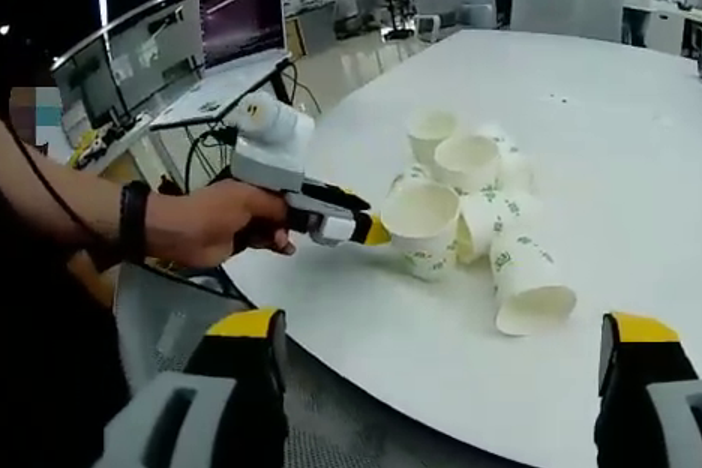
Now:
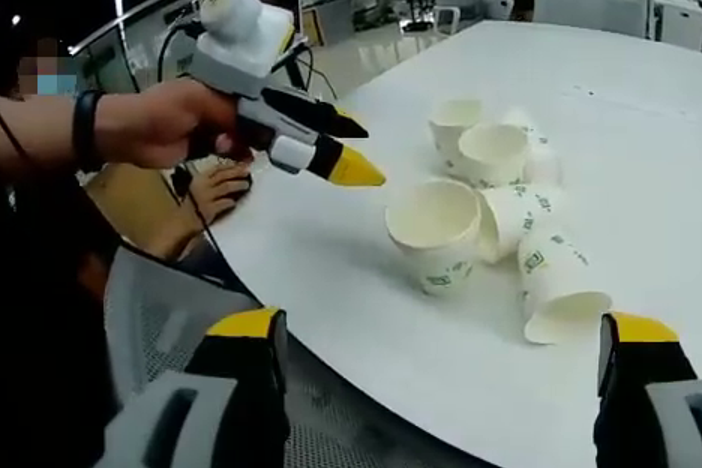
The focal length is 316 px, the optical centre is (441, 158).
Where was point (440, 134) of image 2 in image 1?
[417, 145]
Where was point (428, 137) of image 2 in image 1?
[406, 147]
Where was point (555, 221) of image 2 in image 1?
[523, 223]
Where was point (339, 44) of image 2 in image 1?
[321, 53]
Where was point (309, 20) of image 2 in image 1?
[292, 29]
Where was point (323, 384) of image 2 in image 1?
[316, 379]
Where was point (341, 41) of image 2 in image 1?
[323, 50]
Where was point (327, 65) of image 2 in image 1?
[310, 77]
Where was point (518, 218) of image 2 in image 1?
[488, 222]
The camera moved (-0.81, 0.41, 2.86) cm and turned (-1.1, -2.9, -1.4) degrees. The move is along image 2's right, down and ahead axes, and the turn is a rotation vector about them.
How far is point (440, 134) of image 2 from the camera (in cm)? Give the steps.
In image 1: (417, 145)
Lens distortion: small
Corrected for the turn = (417, 145) rotated by (1.1, 2.9, 1.4) degrees = (433, 139)
Parallax in x = 433 − 440 = -7 px, too small to triangulate
Depth ≈ 37.8 cm
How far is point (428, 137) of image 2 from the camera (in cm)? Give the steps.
In image 1: (406, 147)
Lens distortion: small
Corrected for the turn = (406, 147) rotated by (1.1, 2.9, 1.4) degrees = (422, 140)
Parallax in x = 422 − 428 = -6 px, too small to triangulate
Depth ≈ 50.2 cm
